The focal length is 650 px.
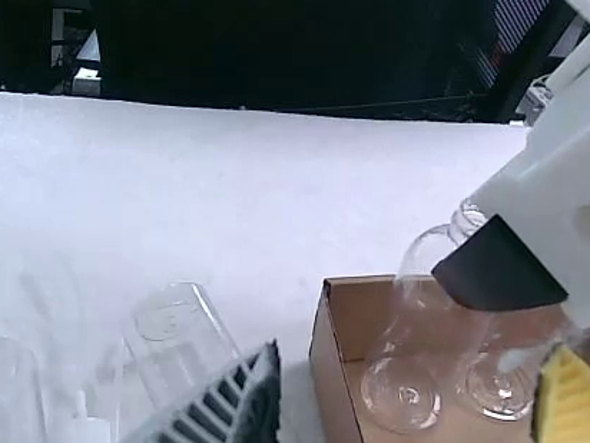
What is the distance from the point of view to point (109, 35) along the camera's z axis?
2.128 feet

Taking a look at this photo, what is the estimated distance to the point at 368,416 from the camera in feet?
0.949

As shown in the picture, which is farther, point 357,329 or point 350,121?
point 350,121

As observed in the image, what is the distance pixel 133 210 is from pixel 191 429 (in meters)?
0.300

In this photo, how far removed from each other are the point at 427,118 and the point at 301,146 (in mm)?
279

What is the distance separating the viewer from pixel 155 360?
0.301 metres

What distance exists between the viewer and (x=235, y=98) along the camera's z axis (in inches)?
25.57

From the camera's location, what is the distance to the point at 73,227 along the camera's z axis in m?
0.366

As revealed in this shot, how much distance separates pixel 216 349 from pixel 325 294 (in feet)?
0.221

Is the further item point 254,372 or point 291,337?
point 291,337

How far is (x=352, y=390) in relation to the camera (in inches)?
11.76

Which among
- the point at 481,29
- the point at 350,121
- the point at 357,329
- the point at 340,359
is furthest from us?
the point at 481,29

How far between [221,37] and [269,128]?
173 mm

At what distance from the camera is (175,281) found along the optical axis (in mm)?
342

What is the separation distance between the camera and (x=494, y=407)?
300 millimetres

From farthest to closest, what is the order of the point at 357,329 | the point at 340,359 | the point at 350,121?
the point at 350,121 > the point at 357,329 > the point at 340,359

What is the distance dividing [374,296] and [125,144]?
22.4cm

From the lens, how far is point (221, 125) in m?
0.466

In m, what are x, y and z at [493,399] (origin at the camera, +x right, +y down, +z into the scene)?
(0.094, 0.085, 0.303)

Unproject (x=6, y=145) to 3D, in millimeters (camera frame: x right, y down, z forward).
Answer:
(-181, -48, 418)

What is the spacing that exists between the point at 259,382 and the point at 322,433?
182mm

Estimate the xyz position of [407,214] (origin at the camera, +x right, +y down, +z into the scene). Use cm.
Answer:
(7.2, -0.5, 41.2)

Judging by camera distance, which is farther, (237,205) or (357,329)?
(237,205)
